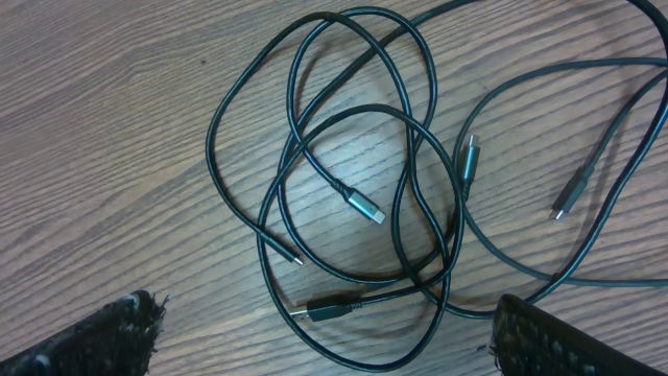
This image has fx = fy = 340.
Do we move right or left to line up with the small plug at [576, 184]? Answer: Right.
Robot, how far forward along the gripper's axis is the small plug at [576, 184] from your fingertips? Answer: 12.7 cm.
